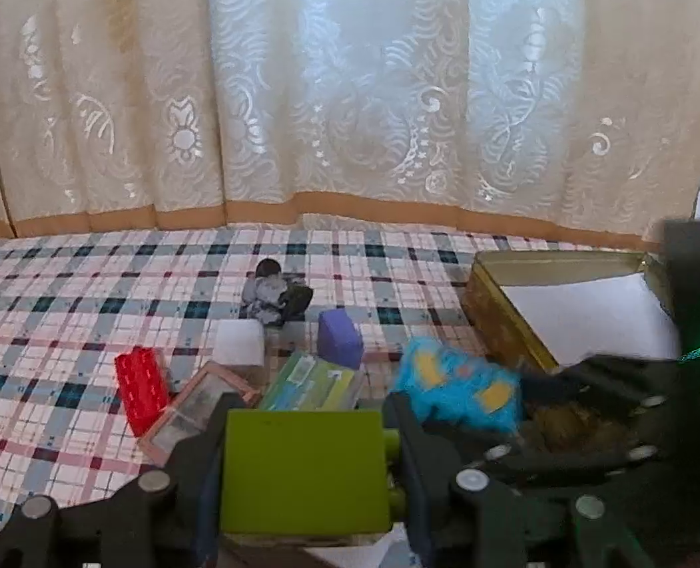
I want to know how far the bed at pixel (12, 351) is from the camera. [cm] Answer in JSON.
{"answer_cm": 26}

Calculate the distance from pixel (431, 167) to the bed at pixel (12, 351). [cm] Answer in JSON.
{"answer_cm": 47}

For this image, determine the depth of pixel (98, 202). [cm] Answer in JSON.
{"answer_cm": 43}

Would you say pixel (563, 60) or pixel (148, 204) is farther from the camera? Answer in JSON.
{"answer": "pixel (148, 204)"}

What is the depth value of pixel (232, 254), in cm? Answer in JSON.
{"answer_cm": 42}

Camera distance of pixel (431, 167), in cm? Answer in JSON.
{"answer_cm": 45}

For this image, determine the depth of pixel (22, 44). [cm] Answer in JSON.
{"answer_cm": 28}

